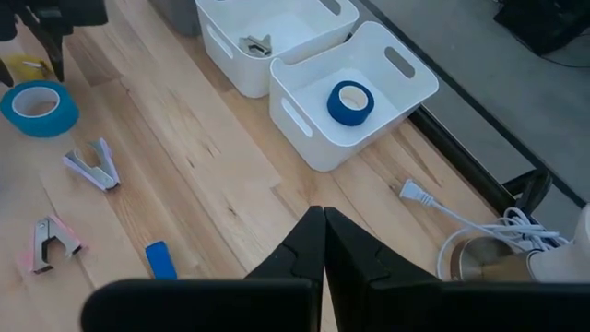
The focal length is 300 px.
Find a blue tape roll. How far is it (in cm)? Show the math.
Location: (33, 92)
Edge pixels: (22, 83), (56, 135)
Span in the image = sqrt((56 - 22)^2 + (135 - 83)^2) = 62 px
Actual span: about 6.5 cm
Depth = focal length * actual span / span in the image = 300 * 6.5 / 62 = 31.5 cm
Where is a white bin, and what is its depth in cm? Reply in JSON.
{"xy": [326, 141], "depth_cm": 31.8}
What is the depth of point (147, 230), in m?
0.311
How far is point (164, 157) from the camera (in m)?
0.350
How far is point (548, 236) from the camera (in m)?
0.345
